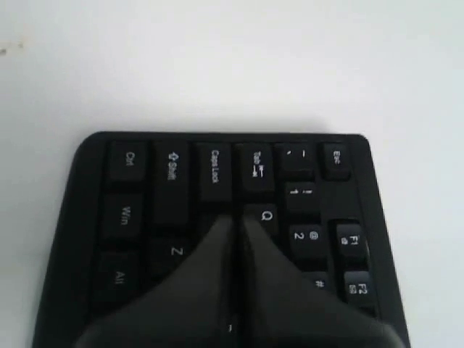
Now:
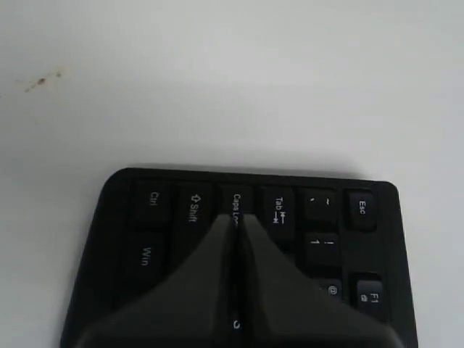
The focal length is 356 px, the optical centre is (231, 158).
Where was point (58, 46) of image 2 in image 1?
[18, 17]
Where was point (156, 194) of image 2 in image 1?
[132, 154]
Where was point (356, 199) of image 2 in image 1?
[330, 150]
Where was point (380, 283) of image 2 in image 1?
[358, 225]
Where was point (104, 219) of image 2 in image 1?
[78, 182]
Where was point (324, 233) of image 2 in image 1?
[302, 182]
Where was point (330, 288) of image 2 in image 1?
[312, 233]
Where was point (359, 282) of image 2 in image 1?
[338, 226]
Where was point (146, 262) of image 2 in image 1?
[125, 221]
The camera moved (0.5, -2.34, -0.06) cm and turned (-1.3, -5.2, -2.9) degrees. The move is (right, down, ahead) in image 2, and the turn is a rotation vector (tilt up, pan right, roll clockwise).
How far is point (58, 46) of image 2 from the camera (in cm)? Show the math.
Same point in image 1: (18, 17)
Lens distortion: small
Corrected for the turn = (18, 17) rotated by (1.3, 5.2, 2.9) degrees = (65, 5)
Disparity in y = 5 - 46 = -41 px
Pixels from centre = 5 - 158 = -153 px
Depth = (focal length × move down - pixels from centre × move ahead) / disparity = (356 × (-2.34) - (-153) × (-0.06)) / (-41) = (-833.04 - 9.18) / (-41) = -842.22 / (-41) = 20.5 cm
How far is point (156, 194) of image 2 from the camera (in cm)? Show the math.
Same point in image 1: (132, 154)
Lens distortion: small
Corrected for the turn = (132, 154) rotated by (1.3, 5.2, 2.9) degrees = (166, 142)
Disparity in y = 142 - 194 = -52 px
Pixels from centre = 142 - 158 = -16 px
Depth = (focal length × move down - pixels from centre × move ahead) / disparity = (356 × (-2.34) - (-16) × (-0.06)) / (-52) = (-833.04 - 0.96) / (-52) = -834 / (-52) = 16.0 cm
